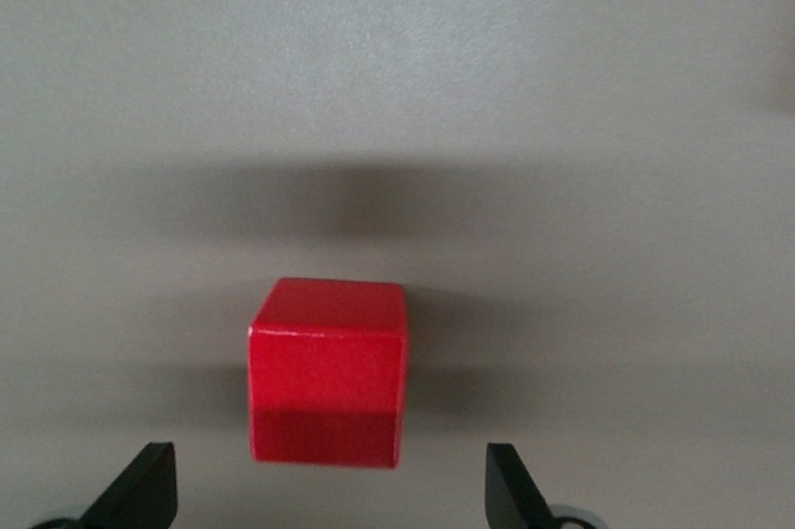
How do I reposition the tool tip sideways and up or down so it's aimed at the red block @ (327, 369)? Lining up the fingers on the red block @ (327, 369) means moving them 0.002 meters left and 0.026 meters up.
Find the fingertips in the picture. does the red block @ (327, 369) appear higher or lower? In the picture, the red block @ (327, 369) appears higher than the fingertips.
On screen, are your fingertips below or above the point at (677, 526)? The fingertips appear above the point at (677, 526) in the image.
